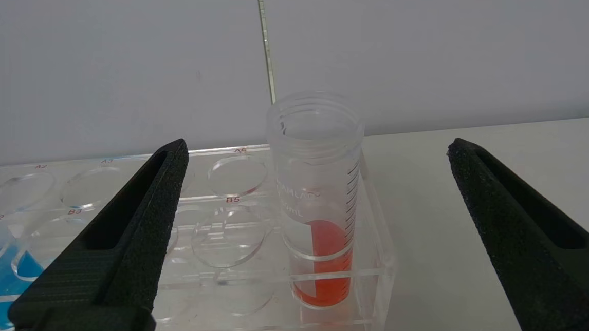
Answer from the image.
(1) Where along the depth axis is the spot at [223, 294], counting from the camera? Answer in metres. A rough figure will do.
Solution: Close to 0.21 m.
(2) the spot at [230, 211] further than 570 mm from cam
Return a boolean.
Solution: false
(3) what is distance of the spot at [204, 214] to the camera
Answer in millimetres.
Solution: It's 253 mm away.
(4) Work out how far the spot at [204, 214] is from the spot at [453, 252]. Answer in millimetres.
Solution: Around 177 mm, point to point.
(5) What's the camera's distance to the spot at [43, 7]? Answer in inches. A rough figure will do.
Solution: 9 in.
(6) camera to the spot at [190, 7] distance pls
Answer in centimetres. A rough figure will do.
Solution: About 24 cm from the camera.
